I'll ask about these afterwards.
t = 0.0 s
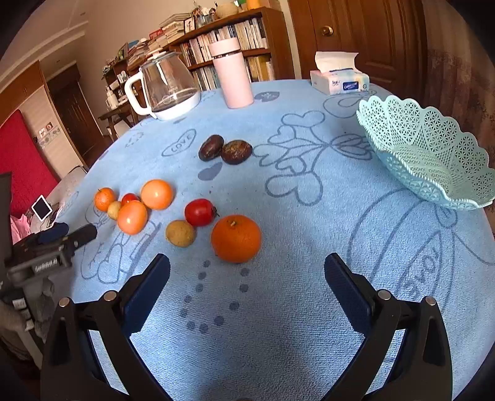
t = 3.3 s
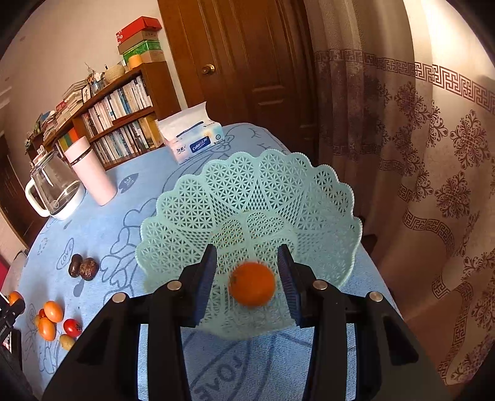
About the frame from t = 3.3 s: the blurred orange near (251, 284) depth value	135 mm
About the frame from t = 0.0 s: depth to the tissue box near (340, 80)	318 mm
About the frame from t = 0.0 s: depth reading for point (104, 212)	243 mm
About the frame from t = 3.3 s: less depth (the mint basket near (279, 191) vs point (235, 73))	The mint basket near (279, 191)
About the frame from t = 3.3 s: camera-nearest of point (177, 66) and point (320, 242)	Point (320, 242)
